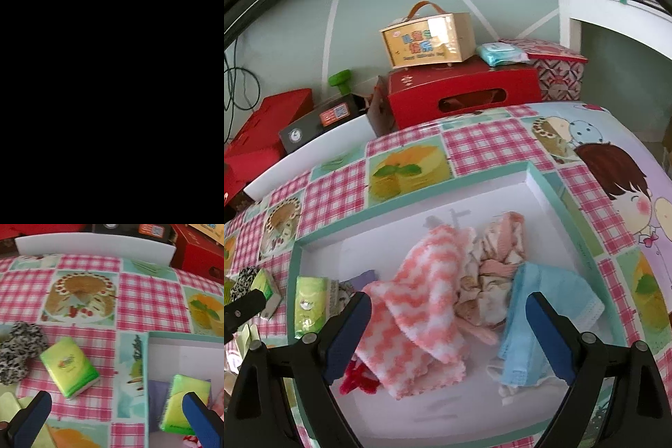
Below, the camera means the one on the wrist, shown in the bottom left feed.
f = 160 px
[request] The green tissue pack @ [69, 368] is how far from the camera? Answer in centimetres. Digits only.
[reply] 16.9
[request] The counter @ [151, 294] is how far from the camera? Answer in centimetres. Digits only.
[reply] 26.8
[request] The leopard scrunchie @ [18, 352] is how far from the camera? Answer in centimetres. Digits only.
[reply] 16.4
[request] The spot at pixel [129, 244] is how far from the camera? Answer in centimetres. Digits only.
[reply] 32.1
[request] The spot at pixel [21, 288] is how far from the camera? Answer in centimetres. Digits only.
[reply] 25.0
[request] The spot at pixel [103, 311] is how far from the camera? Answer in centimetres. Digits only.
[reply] 24.0
